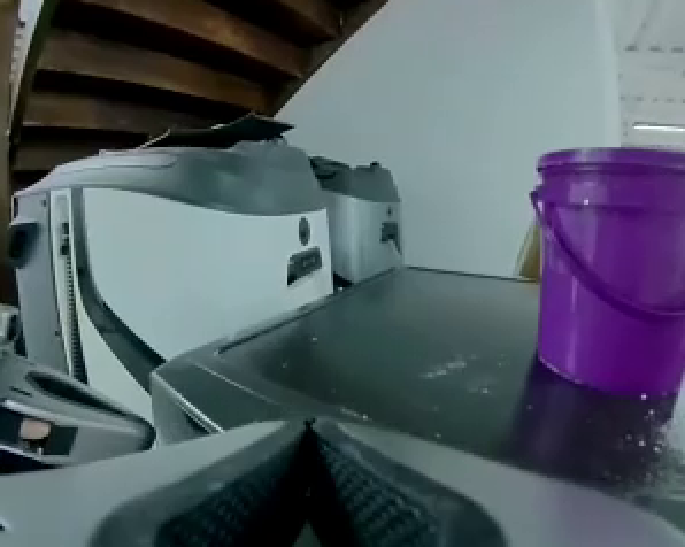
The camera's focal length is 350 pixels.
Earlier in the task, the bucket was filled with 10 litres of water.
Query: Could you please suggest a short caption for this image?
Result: Purple bucket beside white machines
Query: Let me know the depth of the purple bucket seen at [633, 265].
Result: Roughly 7.6 inches
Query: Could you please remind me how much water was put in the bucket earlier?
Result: The bucket was filled with 10 litres of water.
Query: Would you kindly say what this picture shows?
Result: It shows a gripper's view of a dark surface with a purple bucket on it, next to white and grey machines under wooden stairs.
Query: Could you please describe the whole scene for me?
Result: A purple bucket with a handle stands on a dark, glossy surface that has some pale specks scattered on it. To the left are large white and grey machines beneath the underside of a wooden staircase, with a pale wall behind them. Part of the gripper is visible along the bottom edge.
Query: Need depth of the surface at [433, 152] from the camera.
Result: Roughly 58.2 inches
